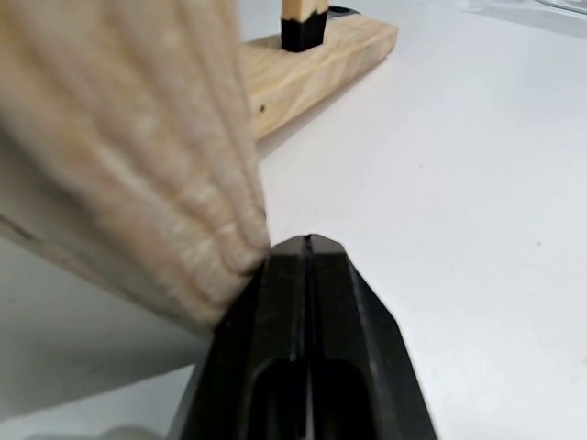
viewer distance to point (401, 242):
4.3 inches.
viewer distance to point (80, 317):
3.3 inches.
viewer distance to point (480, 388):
3.1 inches.
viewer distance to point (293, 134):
6.1 inches.
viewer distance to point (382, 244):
4.3 inches.
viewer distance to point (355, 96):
7.4 inches.
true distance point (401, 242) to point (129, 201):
3.7 inches.
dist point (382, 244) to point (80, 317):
4.1 inches.
